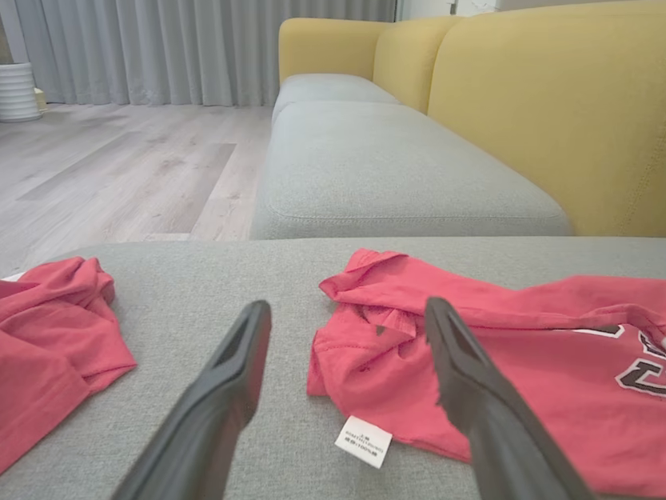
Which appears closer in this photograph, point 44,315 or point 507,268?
point 44,315

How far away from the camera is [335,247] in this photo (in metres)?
0.457

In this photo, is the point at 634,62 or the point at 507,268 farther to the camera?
the point at 634,62

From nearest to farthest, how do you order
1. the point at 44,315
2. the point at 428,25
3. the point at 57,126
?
the point at 44,315 < the point at 428,25 < the point at 57,126

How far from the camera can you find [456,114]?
1.310 meters

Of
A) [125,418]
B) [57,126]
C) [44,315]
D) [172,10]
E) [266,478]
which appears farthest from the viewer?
[172,10]

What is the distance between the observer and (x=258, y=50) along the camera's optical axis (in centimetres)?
349.8

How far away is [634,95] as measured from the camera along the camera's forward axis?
1.995 feet

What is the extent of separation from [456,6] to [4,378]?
2490mm

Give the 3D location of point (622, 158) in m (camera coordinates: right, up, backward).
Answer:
(0.478, 0.151, -0.629)

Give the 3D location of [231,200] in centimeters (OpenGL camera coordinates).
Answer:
(-40.7, 19.7, -159.8)

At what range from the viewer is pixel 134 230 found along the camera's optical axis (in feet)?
4.344

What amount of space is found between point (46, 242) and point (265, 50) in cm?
285.8

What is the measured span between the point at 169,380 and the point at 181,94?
12.631 feet

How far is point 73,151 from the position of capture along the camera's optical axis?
7.075ft

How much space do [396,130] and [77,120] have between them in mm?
2766

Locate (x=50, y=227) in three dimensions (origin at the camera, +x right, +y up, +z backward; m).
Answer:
(-0.946, 0.075, -1.322)

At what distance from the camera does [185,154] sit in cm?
216.2

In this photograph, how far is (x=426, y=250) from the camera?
0.440 metres

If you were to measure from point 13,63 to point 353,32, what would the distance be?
2.416 meters

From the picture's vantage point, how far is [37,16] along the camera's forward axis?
10.617 ft

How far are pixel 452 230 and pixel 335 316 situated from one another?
1.304ft
